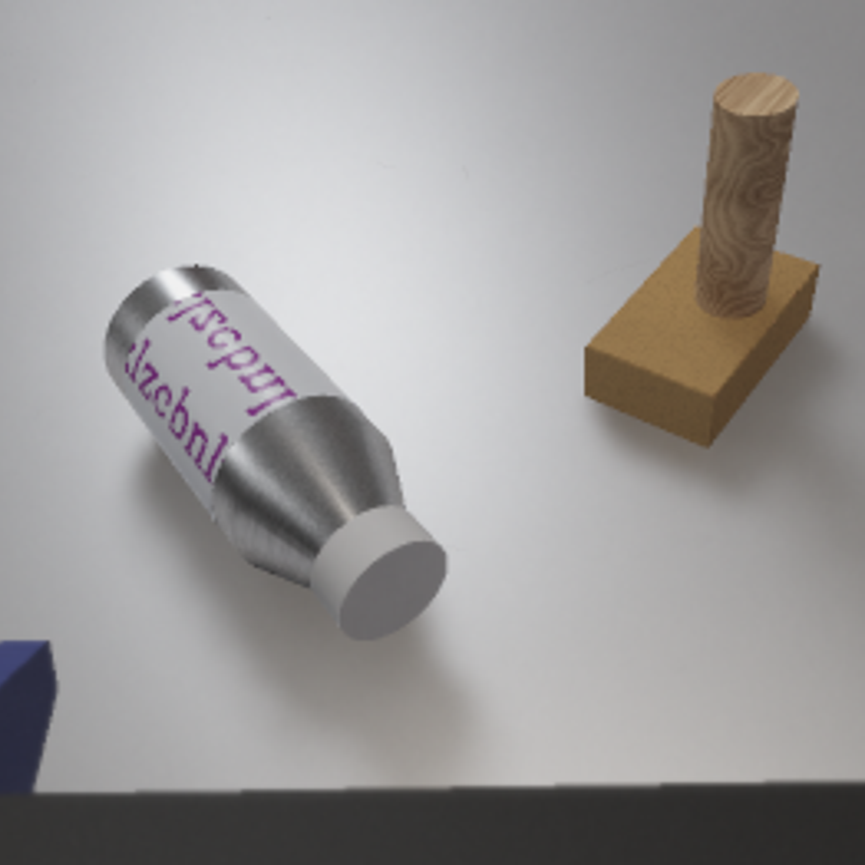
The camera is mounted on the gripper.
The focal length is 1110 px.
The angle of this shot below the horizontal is 47 degrees.
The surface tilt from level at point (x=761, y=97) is 1 degree.
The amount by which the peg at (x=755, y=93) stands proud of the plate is 0.063 metres.
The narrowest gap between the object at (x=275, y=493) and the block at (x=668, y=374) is 0.065 metres.
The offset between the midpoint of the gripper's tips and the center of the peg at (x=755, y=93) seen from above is 0.181 metres.
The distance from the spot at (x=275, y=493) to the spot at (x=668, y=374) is 0.112 metres.
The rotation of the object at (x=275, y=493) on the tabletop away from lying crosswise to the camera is 55 degrees.
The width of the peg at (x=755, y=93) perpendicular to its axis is 0.019 metres.
